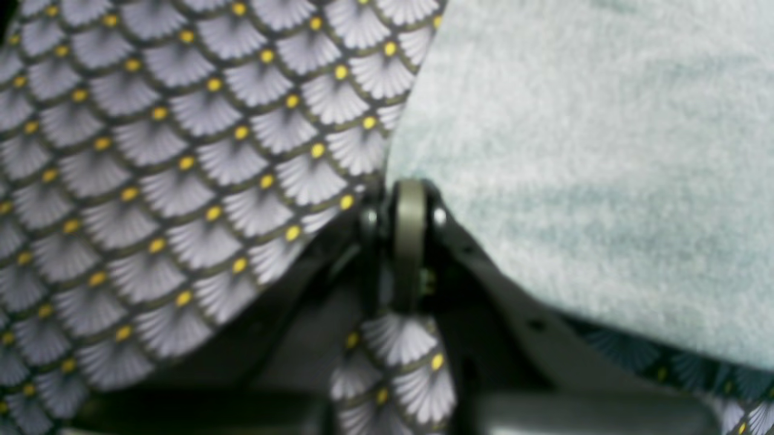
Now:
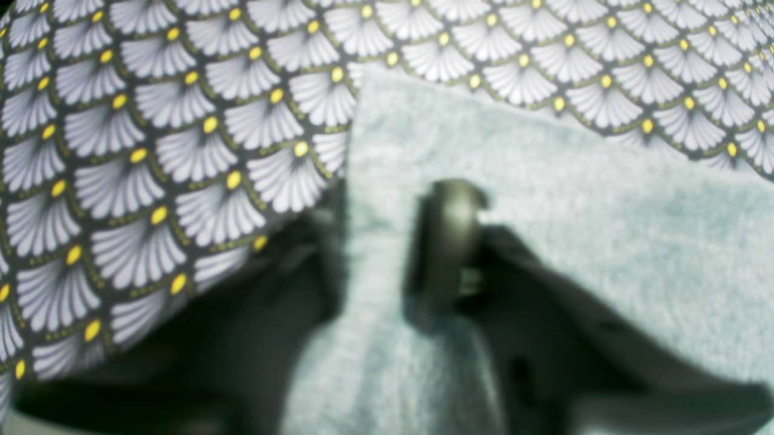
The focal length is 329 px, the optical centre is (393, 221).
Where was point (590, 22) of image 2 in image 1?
out of view
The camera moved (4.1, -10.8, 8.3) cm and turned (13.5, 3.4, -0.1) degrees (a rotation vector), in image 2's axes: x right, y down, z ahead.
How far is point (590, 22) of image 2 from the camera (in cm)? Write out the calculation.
In image 1: out of view, so can't triangulate
Estimated depth ≈ 16.2 cm
